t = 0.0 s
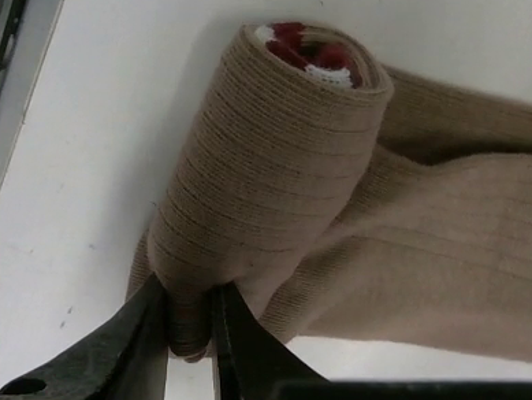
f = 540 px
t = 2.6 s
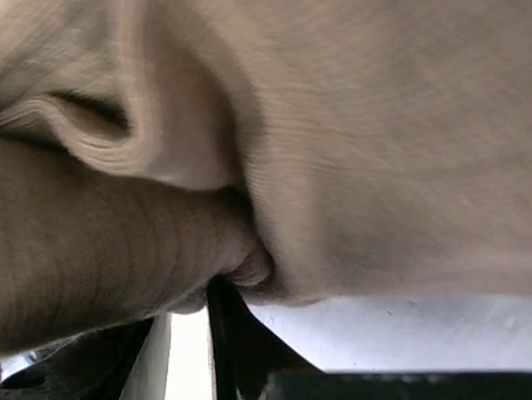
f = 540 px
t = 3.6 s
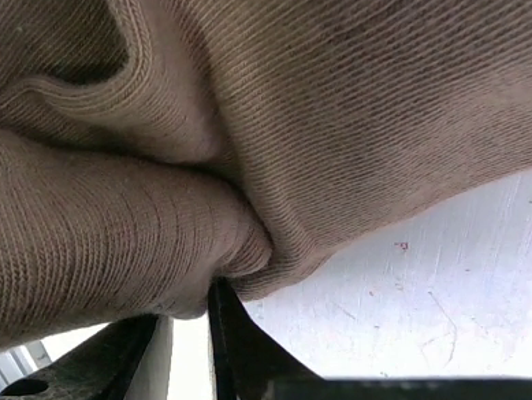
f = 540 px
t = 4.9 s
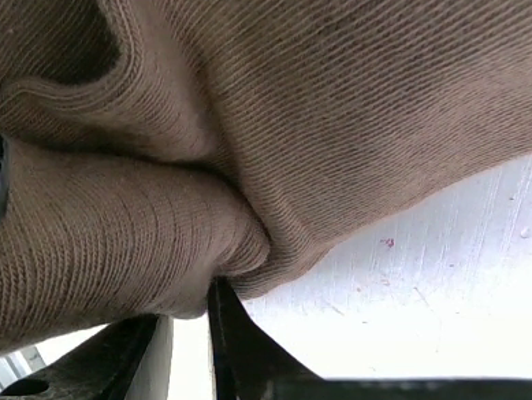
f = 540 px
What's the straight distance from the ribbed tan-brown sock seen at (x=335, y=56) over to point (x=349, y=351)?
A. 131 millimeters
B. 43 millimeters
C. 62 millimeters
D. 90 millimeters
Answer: D
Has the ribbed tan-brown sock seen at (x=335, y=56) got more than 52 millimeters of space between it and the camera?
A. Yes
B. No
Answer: A
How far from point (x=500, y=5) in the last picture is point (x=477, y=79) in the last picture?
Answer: 12 millimeters
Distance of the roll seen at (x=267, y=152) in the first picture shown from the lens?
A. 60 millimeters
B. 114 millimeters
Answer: B
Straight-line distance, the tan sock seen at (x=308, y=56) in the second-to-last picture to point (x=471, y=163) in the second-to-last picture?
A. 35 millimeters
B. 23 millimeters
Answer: A
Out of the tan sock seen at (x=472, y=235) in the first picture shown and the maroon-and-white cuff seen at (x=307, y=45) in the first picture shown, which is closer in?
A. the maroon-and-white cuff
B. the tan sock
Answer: A
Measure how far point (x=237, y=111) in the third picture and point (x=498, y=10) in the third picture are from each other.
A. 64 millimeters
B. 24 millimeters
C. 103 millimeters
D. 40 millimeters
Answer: D
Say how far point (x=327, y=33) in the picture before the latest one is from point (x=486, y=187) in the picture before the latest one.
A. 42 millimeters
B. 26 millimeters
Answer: A
